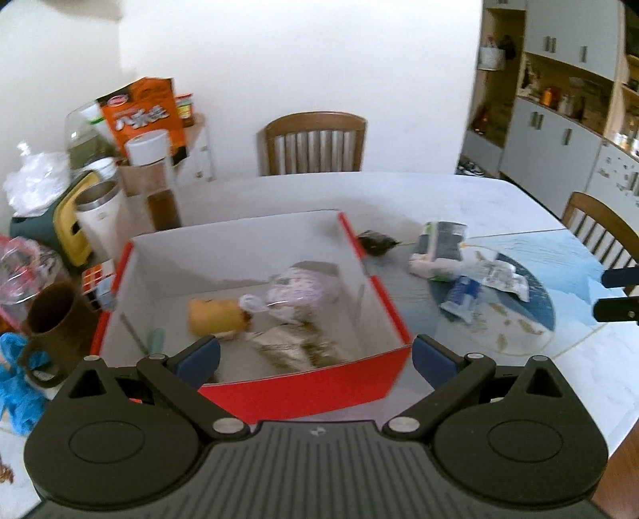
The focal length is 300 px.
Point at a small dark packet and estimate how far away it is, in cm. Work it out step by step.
Pixel: (376, 244)
Endpoints: (371, 230), (386, 252)
Span in pixels = sqrt((386 - 371)**2 + (252 - 230)**2) = 27 px
True span ~ 4.4 cm
Depth = focal length * true span / span in pixels = 300 * 4.4 / 27 = 48.9 cm
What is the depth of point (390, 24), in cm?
94.1
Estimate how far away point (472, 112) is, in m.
2.575
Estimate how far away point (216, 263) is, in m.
0.382
